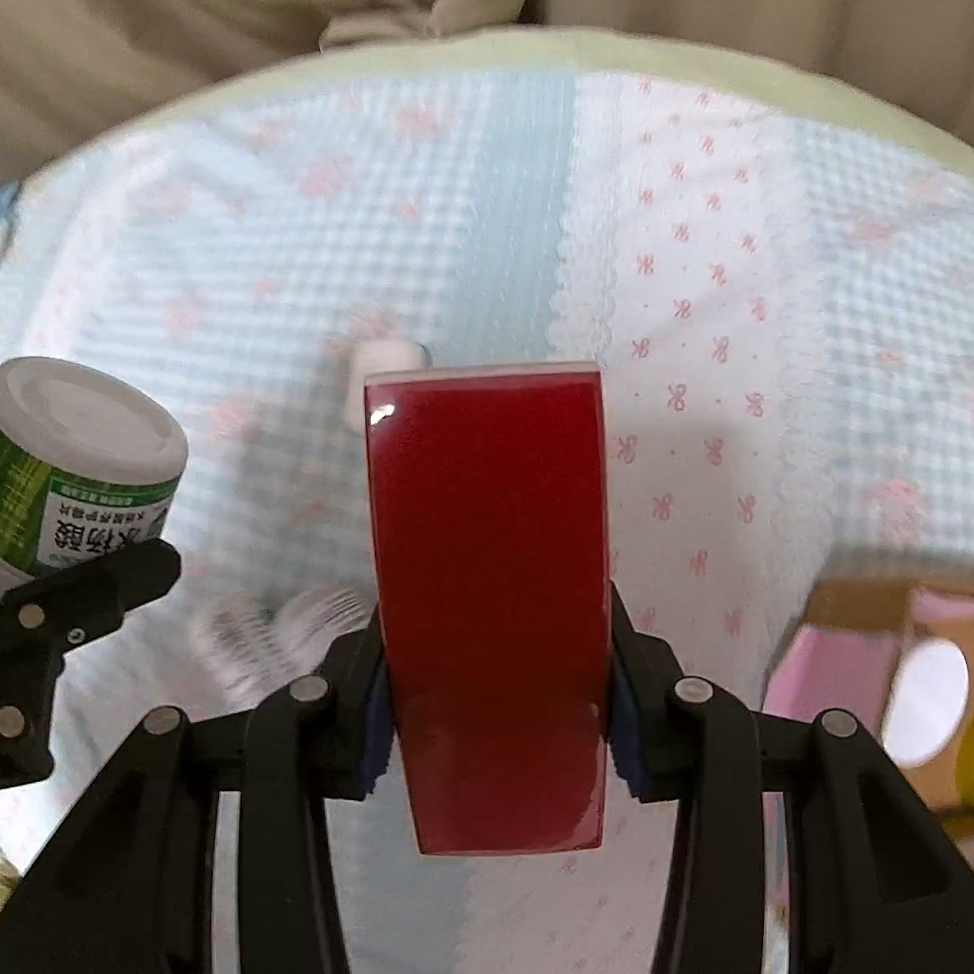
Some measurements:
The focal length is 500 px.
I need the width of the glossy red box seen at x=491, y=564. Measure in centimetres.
3.9

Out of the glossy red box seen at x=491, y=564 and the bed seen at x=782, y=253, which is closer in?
glossy red box

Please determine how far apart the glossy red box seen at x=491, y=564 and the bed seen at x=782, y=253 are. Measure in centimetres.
31.1

